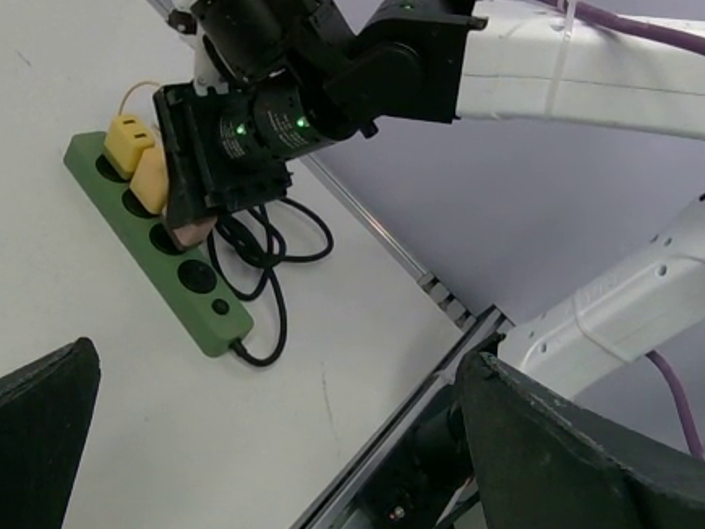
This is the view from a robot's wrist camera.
**Question:** Trimming the image from the top edge downward, which of the yellow plug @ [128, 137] or the green power strip stays visible longer?
**Answer:** the green power strip

**Question:** If pixels are streamed from the bottom row upward, does the yellow plug arrive after the green power strip?
**Answer:** yes

